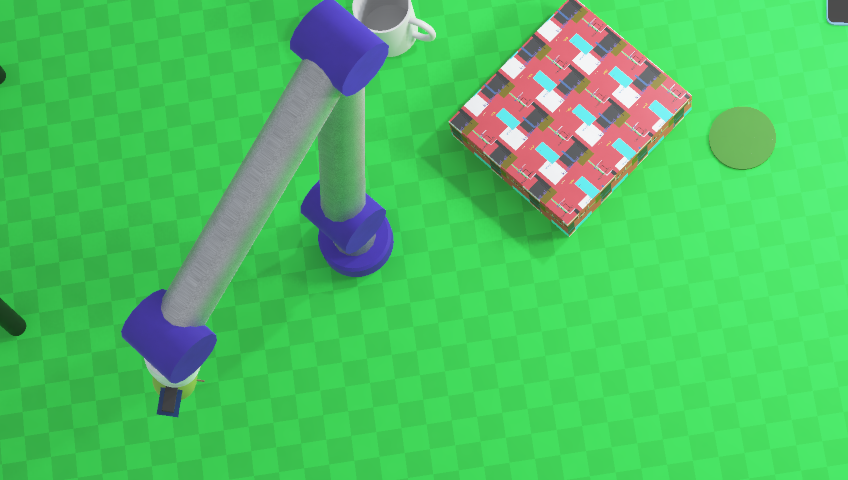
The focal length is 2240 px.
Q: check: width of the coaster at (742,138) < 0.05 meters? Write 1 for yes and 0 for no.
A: 0
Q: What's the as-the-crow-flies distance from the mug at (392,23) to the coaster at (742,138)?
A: 0.53 meters.
